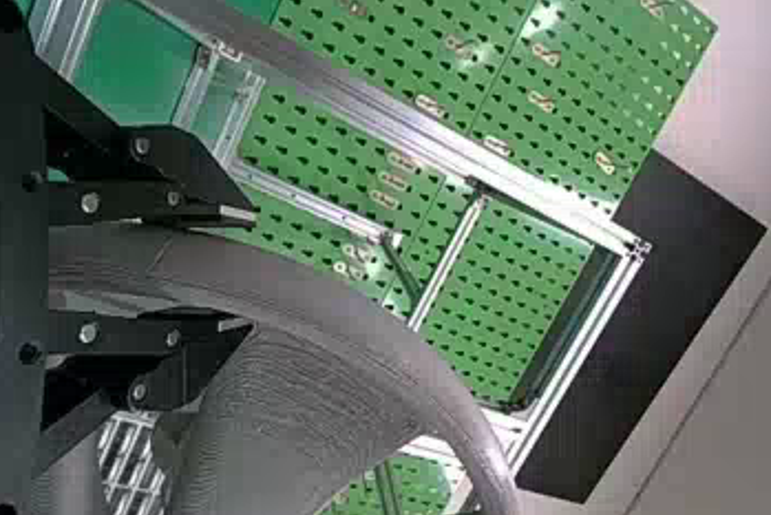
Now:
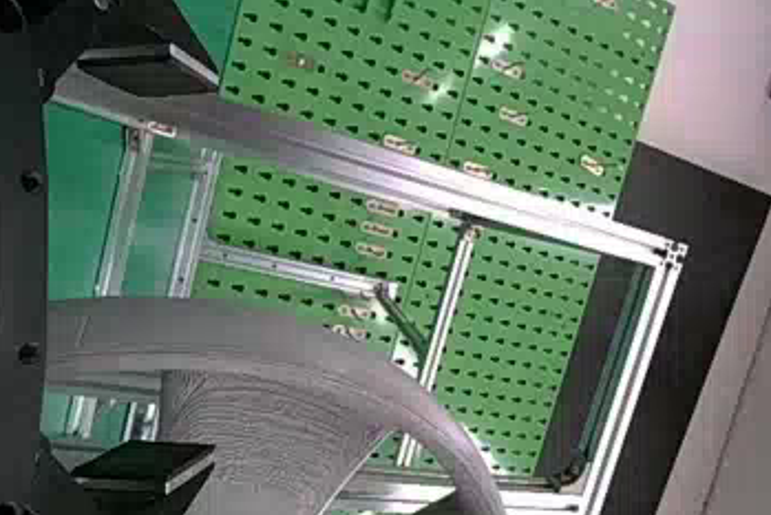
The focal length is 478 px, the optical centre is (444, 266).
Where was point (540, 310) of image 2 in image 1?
[527, 287]
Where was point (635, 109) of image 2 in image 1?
[656, 118]
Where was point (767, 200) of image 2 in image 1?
[761, 229]
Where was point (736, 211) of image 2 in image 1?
[730, 233]
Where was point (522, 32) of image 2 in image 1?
[567, 21]
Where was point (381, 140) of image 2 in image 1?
[413, 98]
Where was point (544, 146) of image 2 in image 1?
[564, 136]
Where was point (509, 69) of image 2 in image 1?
[546, 55]
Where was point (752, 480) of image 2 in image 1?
[684, 480]
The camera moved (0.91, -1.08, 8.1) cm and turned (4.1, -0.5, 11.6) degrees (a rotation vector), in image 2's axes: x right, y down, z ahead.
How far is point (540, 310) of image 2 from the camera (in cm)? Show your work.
In image 1: (527, 287)
Lens distortion: small
Without the rotation = (527, 287) rotated by (-4.1, 0.5, -11.6) degrees = (538, 304)
Shift in y = 304 - 310 = -6 px, too small to triangulate
Estimated depth ≈ 127.6 cm
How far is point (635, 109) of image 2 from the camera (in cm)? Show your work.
In image 1: (656, 118)
Lens distortion: small
Without the rotation = (656, 118) rotated by (-4.1, 0.5, -11.6) degrees = (626, 115)
Shift in x = 626 - 635 = -9 px, too small to triangulate
Estimated depth ≈ 126.2 cm
